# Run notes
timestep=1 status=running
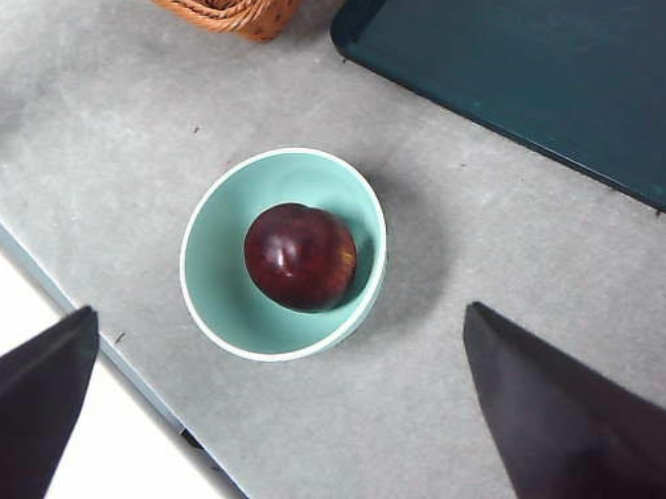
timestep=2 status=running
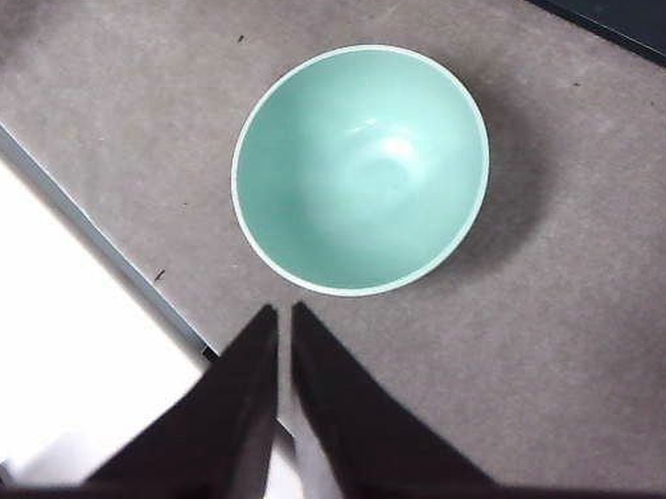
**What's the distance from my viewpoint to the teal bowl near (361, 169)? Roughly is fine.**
~324 mm.

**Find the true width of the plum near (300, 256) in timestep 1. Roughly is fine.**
~63 mm.

